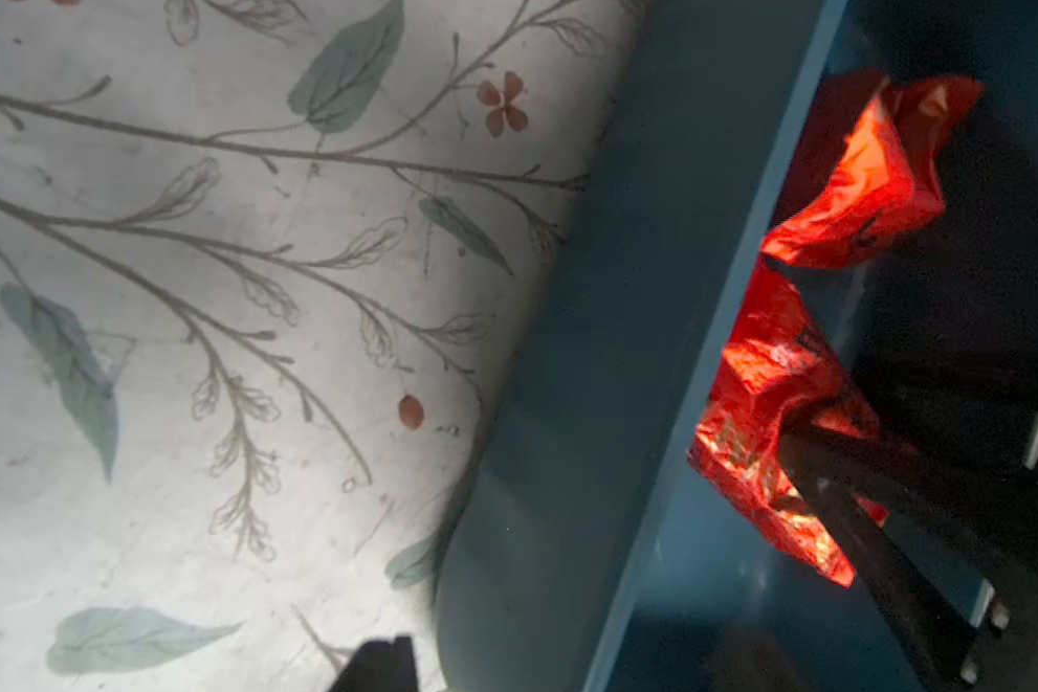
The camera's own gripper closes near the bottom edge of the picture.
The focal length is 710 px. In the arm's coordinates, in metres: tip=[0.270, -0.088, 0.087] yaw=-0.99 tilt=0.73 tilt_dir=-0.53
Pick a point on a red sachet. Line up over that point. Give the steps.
Red sachet: at (882, 185)
Spot straight below the gripper: (342, 478)
Gap right in the picture ≈ 0.139 m
Gap up in the picture ≈ 0.055 m
Picture right, in the arm's axes = (cos(yaw), sin(yaw)) = (cos(-0.99), sin(-0.99)) = (0.549, -0.836)
Picture up, in the arm's axes = (-sin(yaw), cos(yaw)) = (0.836, 0.549)
Move = gap right · picture right + gap up · picture up = 0.139 · (0.549, -0.836) + 0.055 · (0.836, 0.549) = (0.122, -0.086) m
Goal = tip + move = (0.270, -0.088) + (0.122, -0.086) = (0.392, -0.174) m
Distance to move = √(0.122² + (-0.086)²) = 0.149 m
Lined up already (within 0.02 m)? 0.149 ≥ 0.02, so no
